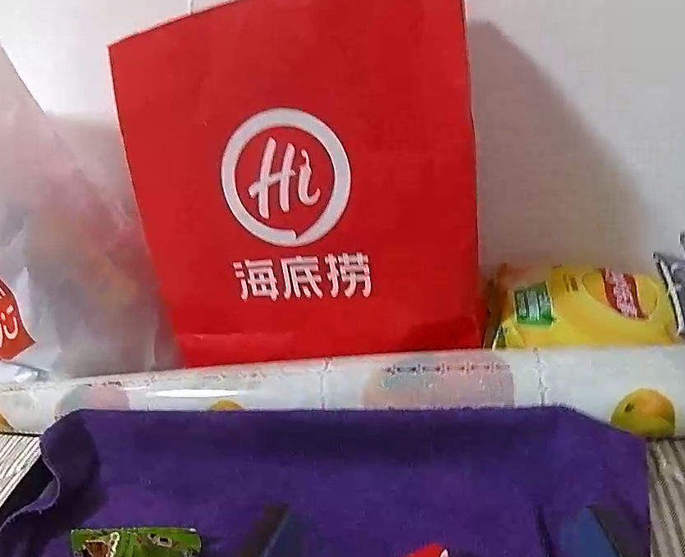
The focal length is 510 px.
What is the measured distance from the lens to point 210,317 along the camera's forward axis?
356 mm

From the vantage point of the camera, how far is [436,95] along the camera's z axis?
254 mm

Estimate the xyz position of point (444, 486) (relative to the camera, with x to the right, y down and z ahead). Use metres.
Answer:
(0.051, 0.106, 0.240)

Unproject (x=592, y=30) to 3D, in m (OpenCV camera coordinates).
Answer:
(0.171, -0.196, 0.313)

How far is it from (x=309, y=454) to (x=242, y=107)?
205 mm

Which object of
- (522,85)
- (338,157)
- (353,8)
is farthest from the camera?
(522,85)

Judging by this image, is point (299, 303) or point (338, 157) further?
point (299, 303)

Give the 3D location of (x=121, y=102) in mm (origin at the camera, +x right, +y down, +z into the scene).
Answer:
(-151, -122, 304)

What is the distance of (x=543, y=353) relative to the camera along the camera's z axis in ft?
0.897

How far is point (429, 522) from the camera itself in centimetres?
22.0

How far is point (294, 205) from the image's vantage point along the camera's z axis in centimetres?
30.4

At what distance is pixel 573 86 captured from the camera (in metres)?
0.334

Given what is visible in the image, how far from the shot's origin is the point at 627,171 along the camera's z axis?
34.7 centimetres

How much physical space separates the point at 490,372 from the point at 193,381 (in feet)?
0.604

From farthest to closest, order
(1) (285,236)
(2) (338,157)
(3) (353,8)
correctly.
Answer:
(1) (285,236), (2) (338,157), (3) (353,8)

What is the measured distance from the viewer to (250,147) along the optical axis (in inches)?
11.70

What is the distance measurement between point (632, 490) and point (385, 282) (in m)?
0.183

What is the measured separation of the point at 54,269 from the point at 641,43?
465mm

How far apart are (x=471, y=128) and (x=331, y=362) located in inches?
6.09

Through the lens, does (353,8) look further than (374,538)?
Yes

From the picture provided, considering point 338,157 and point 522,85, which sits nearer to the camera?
point 338,157

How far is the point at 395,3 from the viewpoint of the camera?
0.237 m

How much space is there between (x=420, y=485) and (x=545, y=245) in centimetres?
23.4
